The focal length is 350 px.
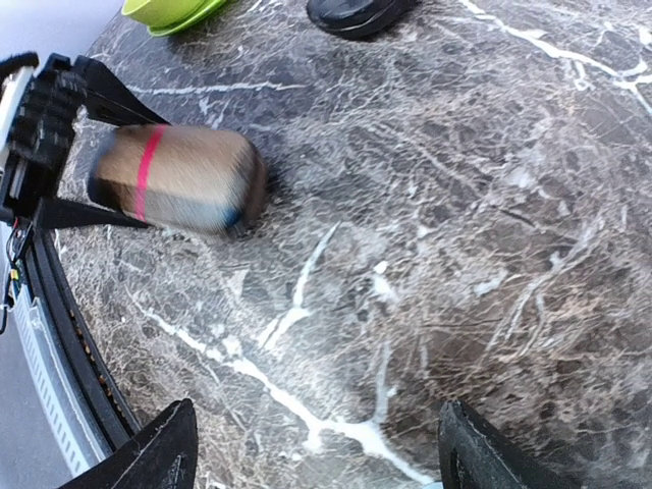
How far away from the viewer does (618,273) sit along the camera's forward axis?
0.108 meters

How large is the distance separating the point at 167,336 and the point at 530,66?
26.1 centimetres

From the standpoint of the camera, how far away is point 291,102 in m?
0.203

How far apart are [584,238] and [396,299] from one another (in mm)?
88

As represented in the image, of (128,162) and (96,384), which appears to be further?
(96,384)

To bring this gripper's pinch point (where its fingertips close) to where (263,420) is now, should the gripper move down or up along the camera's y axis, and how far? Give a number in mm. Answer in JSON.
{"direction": "down", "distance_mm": 35}

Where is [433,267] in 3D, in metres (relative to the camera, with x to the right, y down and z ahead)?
(0.050, 0.009, 0.144)

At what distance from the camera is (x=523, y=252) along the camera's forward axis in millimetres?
129

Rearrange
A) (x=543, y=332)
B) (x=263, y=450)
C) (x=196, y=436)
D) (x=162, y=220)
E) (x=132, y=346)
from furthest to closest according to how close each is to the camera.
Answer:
(x=132, y=346)
(x=162, y=220)
(x=263, y=450)
(x=543, y=332)
(x=196, y=436)

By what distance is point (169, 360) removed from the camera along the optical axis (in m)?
0.193

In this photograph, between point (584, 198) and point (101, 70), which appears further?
point (101, 70)

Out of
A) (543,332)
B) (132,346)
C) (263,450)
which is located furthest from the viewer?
(132,346)

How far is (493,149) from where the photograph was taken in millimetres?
144

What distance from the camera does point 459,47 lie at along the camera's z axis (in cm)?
16.4

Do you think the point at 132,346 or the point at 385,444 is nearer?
the point at 385,444

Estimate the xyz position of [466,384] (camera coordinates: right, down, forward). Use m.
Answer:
(0.061, 0.057, 0.126)

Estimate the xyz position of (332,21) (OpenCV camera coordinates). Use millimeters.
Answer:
(9, -131, 176)

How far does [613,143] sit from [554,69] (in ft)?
0.165

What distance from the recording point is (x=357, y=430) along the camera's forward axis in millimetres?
139

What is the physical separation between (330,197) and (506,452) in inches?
5.45

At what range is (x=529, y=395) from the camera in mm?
113

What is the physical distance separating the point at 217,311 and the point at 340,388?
0.081 metres

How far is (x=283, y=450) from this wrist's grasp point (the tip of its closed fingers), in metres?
0.076

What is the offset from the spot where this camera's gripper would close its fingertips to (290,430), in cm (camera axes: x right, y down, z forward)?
(-1.3, 3.7, 5.8)

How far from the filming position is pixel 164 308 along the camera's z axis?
20.5 cm

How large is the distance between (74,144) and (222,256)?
0.317m

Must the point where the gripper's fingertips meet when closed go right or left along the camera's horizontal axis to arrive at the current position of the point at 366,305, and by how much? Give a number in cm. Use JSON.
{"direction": "right", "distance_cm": 2.2}
